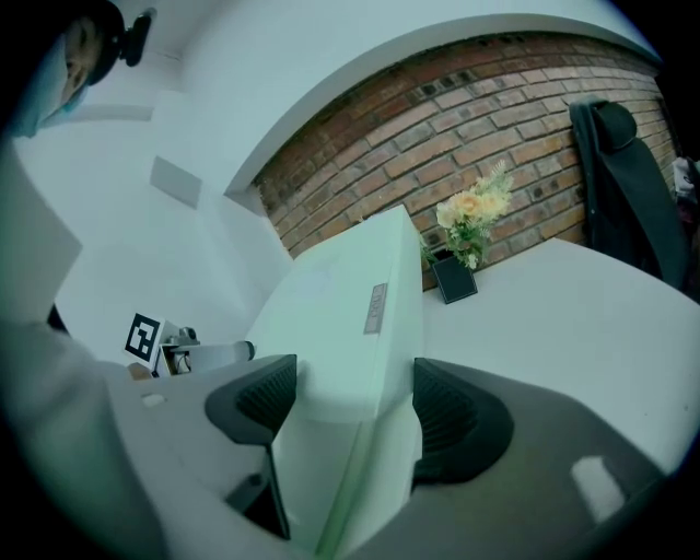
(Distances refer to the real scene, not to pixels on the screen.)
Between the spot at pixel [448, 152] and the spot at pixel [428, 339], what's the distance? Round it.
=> 19 in.
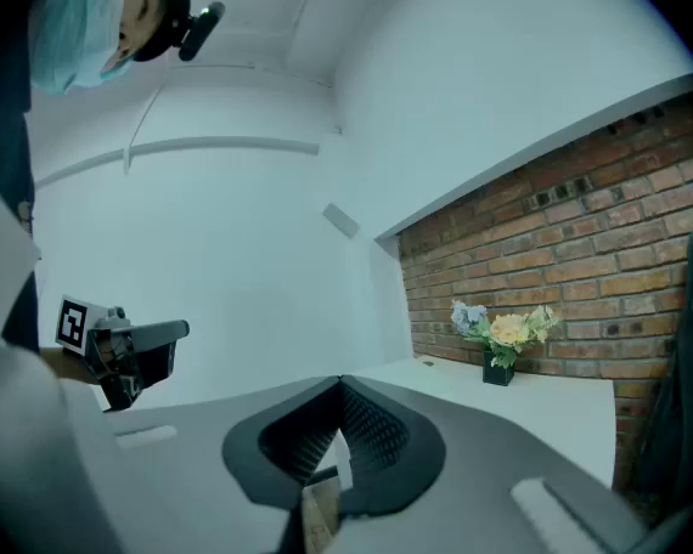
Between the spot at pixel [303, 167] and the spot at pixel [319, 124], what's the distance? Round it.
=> 16 in.
